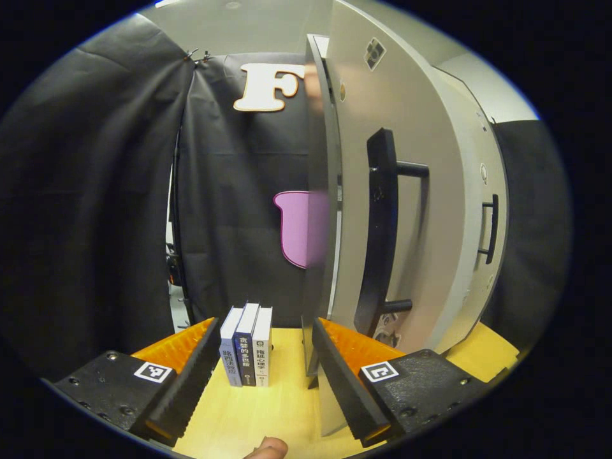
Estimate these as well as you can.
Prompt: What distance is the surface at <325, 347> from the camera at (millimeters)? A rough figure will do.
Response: about 106 mm

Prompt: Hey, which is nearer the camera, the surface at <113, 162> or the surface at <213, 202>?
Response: the surface at <113, 162>

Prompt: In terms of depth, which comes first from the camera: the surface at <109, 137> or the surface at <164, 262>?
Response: the surface at <109, 137>

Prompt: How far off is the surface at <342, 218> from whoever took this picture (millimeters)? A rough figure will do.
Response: about 327 mm

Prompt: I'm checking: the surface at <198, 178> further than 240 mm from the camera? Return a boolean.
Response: true

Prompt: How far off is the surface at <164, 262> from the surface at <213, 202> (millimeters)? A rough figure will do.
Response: about 278 mm

